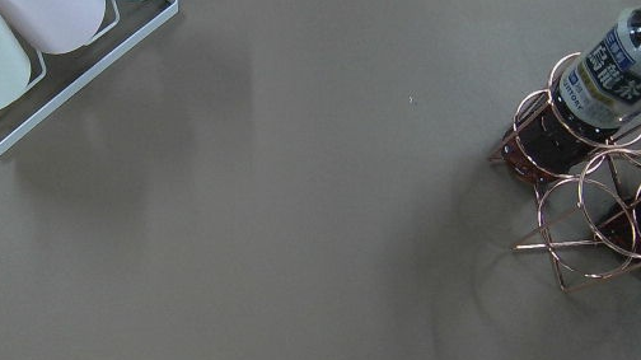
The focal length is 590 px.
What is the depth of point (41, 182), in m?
0.503
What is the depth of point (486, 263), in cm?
52.6
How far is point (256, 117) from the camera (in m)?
0.547
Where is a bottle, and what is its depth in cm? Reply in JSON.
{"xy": [634, 64], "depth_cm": 40.1}
